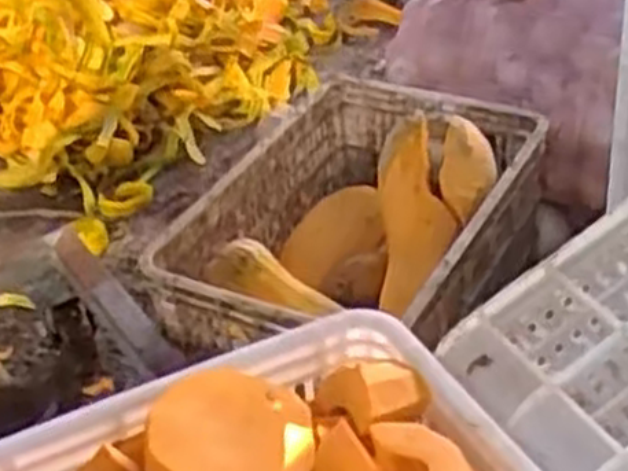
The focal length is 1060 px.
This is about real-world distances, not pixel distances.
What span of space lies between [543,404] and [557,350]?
0.109 m

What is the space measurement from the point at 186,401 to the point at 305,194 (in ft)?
2.557

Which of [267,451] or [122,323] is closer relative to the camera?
[267,451]

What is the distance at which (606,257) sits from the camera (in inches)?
32.33

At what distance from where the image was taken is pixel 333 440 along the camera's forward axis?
2.432ft

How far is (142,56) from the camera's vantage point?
1.897 meters

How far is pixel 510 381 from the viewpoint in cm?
76.1

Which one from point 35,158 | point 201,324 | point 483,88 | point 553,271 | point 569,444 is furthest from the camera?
point 35,158

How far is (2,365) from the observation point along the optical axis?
1.519 m

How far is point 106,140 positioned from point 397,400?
1174 millimetres

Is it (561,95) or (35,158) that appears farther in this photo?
(35,158)

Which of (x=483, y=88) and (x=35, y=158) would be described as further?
(x=35, y=158)

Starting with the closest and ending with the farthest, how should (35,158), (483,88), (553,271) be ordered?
(553,271) < (483,88) < (35,158)

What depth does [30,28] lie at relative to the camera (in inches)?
76.15

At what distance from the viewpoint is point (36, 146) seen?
185.3 centimetres

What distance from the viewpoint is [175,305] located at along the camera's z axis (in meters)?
1.250

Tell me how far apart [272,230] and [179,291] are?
250mm

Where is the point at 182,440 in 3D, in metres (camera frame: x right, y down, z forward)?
(-0.091, 0.142, 0.736)

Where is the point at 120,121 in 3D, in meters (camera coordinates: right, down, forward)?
(-0.337, -0.199, 1.849)

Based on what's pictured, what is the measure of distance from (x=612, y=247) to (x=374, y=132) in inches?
29.16

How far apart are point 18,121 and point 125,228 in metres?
0.335

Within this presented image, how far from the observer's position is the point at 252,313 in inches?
46.85

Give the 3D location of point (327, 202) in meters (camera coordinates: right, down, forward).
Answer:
(0.020, -0.048, 1.546)
